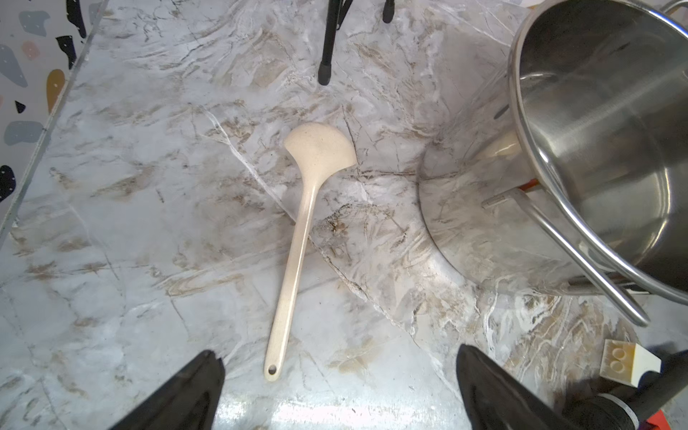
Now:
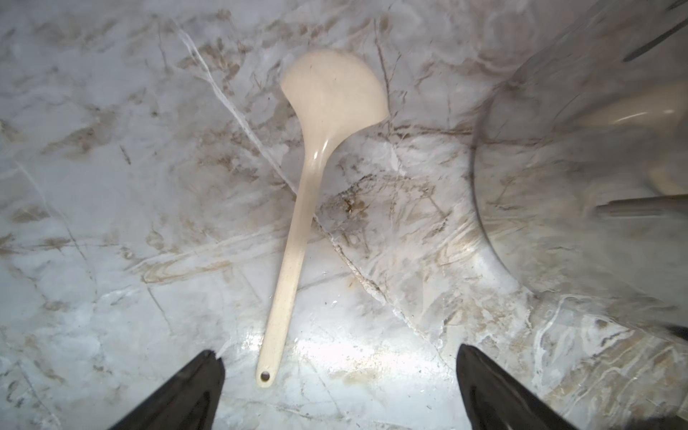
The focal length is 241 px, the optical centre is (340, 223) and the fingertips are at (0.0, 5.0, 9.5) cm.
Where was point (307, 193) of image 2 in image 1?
[305, 217]
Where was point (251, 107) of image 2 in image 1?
[258, 160]
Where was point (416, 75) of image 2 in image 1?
[373, 138]
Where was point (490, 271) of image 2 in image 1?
[442, 270]
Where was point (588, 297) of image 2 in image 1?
[514, 275]
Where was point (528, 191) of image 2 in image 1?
[457, 207]
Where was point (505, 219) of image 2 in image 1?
[446, 229]
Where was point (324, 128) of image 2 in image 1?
[316, 170]
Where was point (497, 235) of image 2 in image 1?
[442, 242]
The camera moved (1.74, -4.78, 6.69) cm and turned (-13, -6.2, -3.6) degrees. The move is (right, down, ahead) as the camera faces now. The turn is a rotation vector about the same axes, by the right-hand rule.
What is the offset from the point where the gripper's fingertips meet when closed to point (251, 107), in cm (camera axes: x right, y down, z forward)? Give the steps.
In image 1: (258, 160)
Lens distortion: small
Corrected for the turn = (258, 160) rotated by (13, 6.2, 3.6) degrees = (286, 95)
Disparity in x = 286 - 251 = 35 px
Pixels from centre = 286 - 340 = -54 px
Depth = (focal length · move right - pixels from centre · move ahead) / disparity = (241 · 1.74 - (-54) · 6.69) / 35 = (419.34 - (-361.26)) / 35 = 780.6 / 35 = 22.3 cm
Right of the camera ≈ -8.2 cm
Down from the camera ≈ -10.1 cm
Offset = (right, down, depth) - fingertips = (-8.2, -10.1, 22.3) - (0.0, 5.0, 9.5) = (-8.2, -15.1, 12.8) cm
Between the fingers? no
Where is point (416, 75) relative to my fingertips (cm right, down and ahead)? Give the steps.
In image 1: (373, 138)
Lens distortion: small
Corrected for the turn = (373, 138) rotated by (13, 6.2, 3.6) degrees = (414, 70)
Disparity in y = 70 - 75 = -5 px, too small to triangulate
Depth by eye ≈ 23.2 cm
Right of the camera ≈ 7.4 cm
Down from the camera ≈ -13.4 cm
Offset = (right, down, depth) - fingertips = (7.4, -13.4, 23.2) - (0.0, 5.0, 9.5) = (7.4, -18.4, 13.7) cm
Between the fingers? no
